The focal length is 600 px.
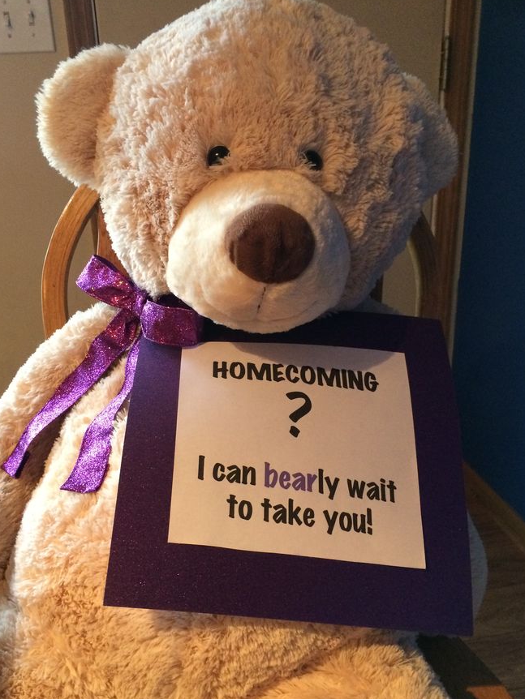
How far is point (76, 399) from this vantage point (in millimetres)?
578

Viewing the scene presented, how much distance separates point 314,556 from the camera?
18.4 inches

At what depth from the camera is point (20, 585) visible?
514 millimetres

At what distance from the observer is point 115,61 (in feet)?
1.70

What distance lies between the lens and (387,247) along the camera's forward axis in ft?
1.68

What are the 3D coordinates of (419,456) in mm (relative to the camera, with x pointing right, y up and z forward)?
(133, -91, 505)

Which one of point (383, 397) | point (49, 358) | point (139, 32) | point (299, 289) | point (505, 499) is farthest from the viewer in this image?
point (505, 499)

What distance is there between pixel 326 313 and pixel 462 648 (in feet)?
1.28

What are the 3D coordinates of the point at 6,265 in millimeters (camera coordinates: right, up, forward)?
(-532, 175, 1233)

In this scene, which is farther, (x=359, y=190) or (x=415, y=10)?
(x=415, y=10)

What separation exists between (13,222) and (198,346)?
85 centimetres

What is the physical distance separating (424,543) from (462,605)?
0.17 ft

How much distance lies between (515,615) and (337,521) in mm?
1049

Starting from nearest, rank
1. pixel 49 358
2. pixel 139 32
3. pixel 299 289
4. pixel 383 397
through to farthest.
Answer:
1. pixel 299 289
2. pixel 383 397
3. pixel 49 358
4. pixel 139 32

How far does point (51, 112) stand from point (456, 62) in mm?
1089

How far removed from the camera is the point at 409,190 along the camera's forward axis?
19.7 inches

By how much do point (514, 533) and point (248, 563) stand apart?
4.03 ft

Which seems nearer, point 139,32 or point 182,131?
point 182,131

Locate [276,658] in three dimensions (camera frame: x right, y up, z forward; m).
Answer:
(0.01, -0.25, 0.47)

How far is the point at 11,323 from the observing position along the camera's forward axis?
128 centimetres

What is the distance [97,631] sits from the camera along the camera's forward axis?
48cm

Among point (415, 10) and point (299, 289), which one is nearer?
point (299, 289)

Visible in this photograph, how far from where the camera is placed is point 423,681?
0.48 metres
